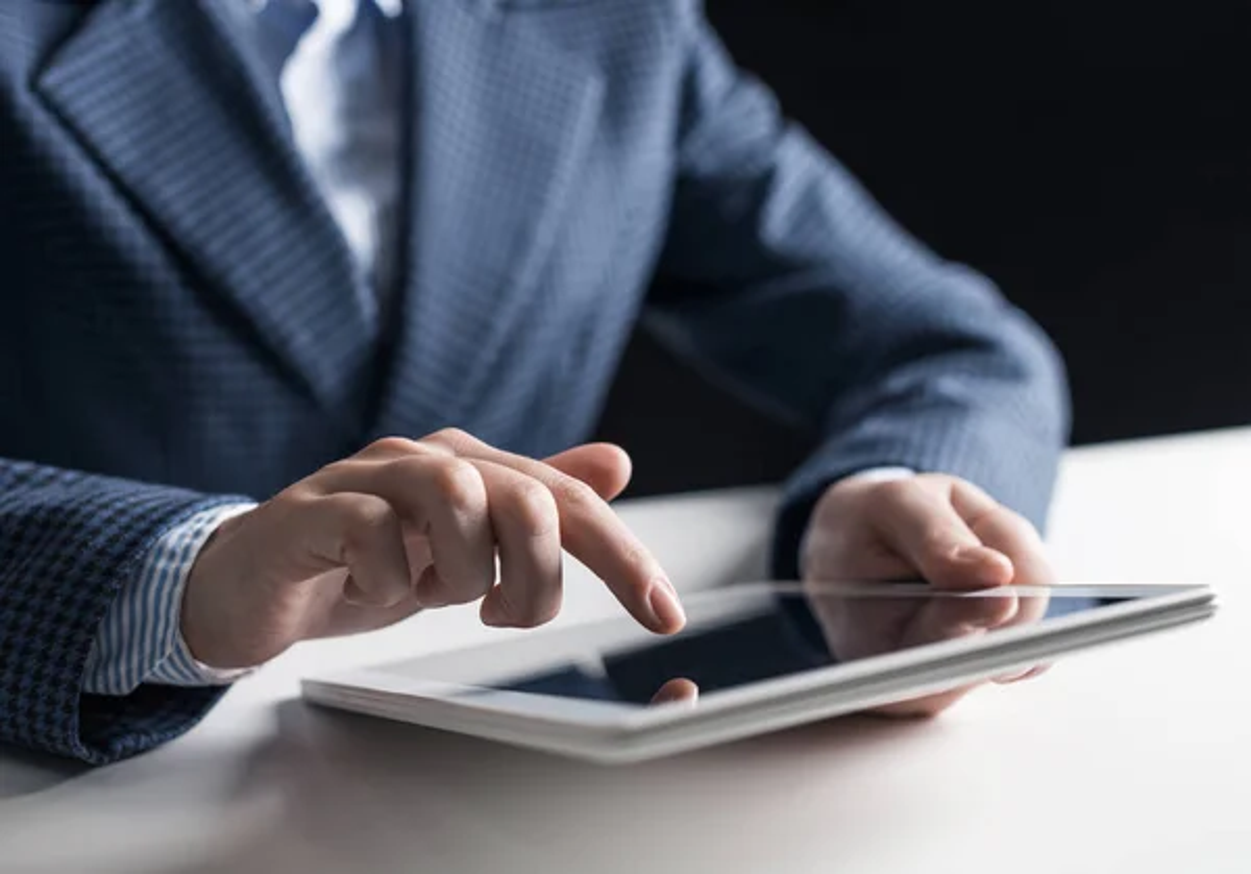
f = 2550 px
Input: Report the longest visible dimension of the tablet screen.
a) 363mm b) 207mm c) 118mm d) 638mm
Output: b) 207mm
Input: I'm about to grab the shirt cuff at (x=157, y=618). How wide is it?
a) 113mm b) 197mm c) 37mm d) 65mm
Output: d) 65mm
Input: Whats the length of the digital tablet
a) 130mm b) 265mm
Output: b) 265mm
